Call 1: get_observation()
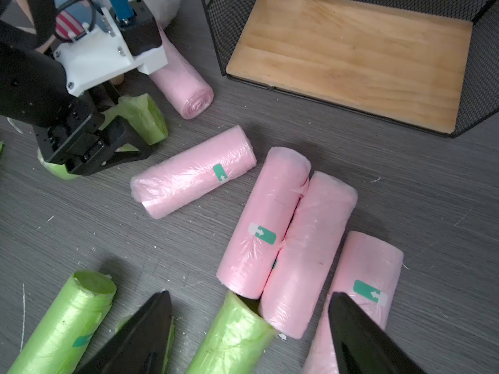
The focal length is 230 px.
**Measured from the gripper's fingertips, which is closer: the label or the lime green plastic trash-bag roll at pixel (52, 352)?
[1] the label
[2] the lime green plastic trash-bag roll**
1

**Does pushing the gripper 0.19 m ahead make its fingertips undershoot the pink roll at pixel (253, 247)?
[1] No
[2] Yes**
1

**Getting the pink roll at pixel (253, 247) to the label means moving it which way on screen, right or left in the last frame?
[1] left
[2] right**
2

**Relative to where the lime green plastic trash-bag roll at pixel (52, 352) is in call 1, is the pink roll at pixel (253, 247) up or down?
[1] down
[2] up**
2

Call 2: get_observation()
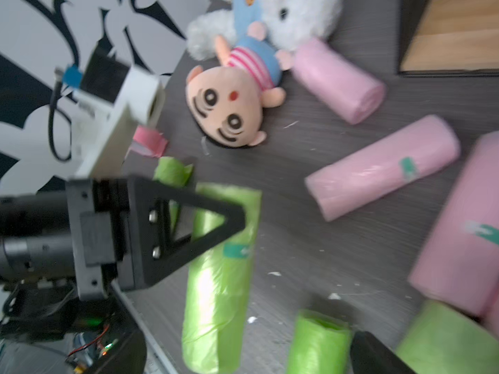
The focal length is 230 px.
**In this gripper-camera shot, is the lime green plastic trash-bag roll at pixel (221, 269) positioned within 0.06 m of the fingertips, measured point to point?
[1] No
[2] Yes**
1

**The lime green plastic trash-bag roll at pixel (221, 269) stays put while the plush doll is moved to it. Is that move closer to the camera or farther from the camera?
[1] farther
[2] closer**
2

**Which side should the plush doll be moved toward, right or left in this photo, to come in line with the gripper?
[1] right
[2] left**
1

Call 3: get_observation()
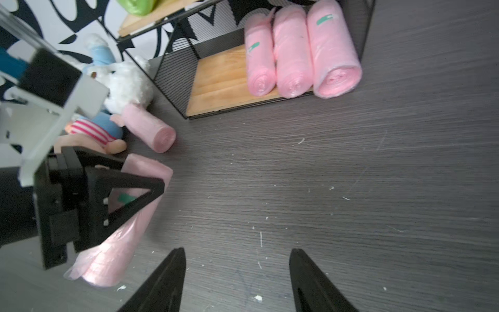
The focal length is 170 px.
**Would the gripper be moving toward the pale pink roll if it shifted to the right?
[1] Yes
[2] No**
1

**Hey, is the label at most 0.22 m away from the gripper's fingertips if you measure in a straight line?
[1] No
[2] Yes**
1

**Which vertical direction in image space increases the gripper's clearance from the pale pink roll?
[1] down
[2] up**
1

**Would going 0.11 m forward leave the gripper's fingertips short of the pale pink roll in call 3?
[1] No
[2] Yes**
2

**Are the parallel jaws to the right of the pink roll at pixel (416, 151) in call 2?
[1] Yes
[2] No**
2

